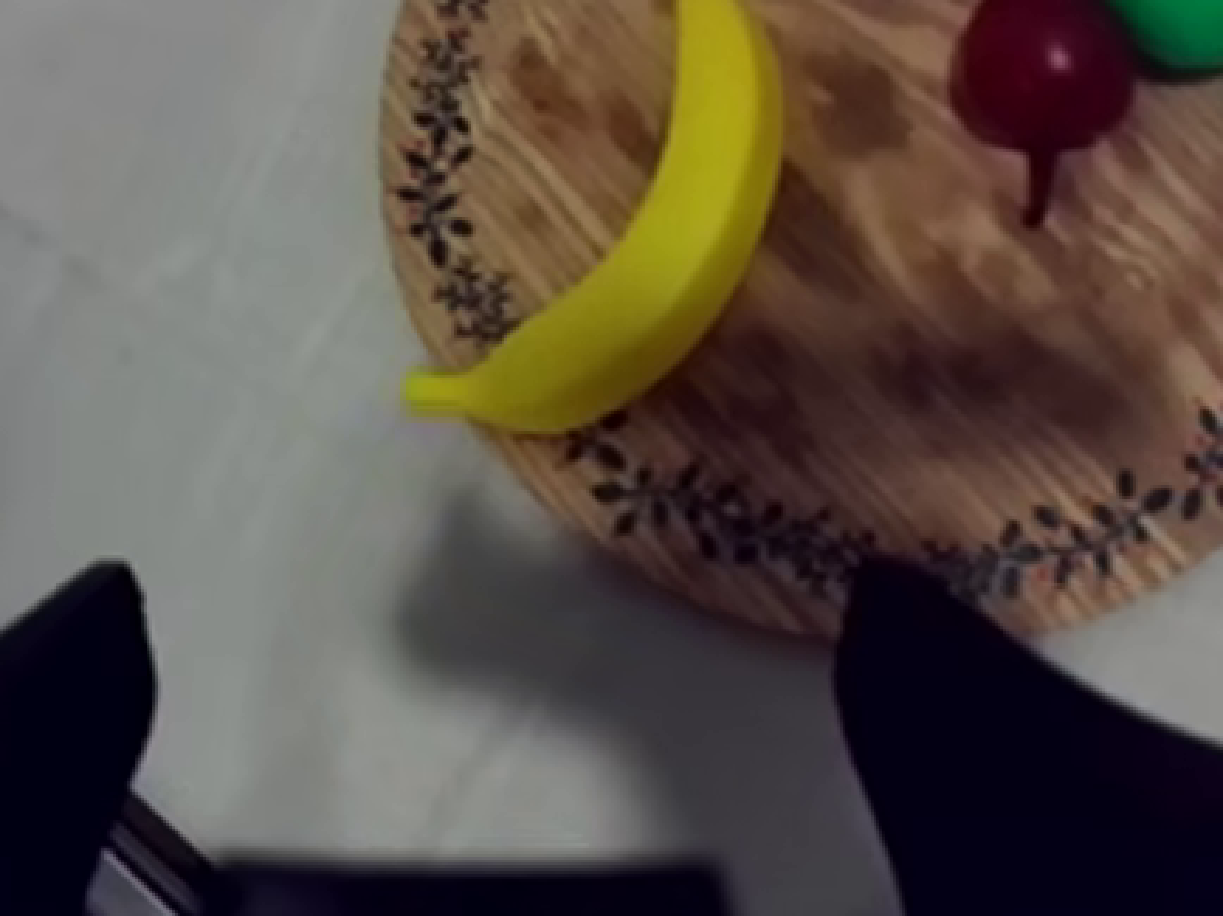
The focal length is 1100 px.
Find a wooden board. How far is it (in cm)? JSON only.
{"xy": [917, 429], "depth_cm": 27.5}
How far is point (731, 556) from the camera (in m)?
0.28
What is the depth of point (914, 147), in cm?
28.8
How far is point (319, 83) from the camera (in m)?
0.35
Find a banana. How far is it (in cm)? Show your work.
Position in the image: (655, 218)
Edges: (507, 429), (771, 39)
Size in pixels = √((771 - 507)² + (429 - 39)²) = 471 px
Actual size ≈ 12.7 cm
Distance from the camera = focal length × actual size / size in pixels = 1100 × 12.7 / 471 = 29.7 cm
